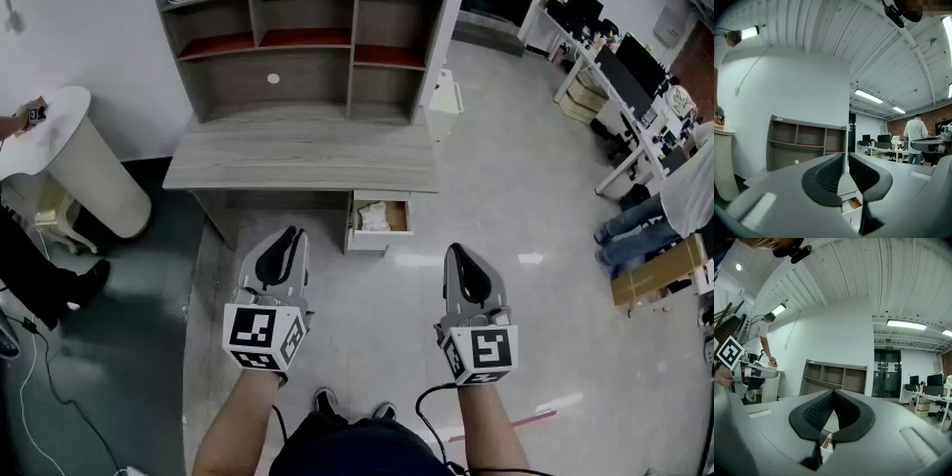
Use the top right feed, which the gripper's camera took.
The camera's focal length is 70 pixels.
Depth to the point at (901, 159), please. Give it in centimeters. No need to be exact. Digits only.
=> 207
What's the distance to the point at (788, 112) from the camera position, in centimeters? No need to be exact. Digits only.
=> 82
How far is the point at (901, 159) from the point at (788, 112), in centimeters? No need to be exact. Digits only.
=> 439
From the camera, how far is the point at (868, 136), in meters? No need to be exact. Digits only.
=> 3.13
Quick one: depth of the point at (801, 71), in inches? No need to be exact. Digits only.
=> 39
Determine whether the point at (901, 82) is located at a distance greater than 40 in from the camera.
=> Yes.
